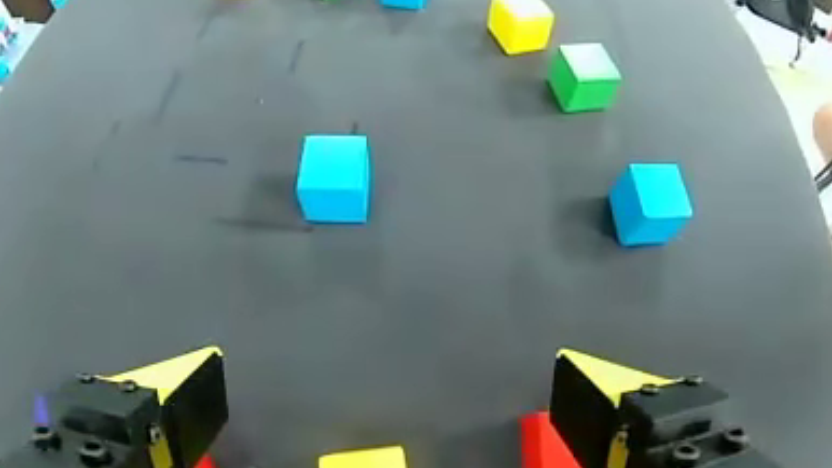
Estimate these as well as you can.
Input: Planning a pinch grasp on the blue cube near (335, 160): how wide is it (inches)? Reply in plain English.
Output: About 1.3 inches.
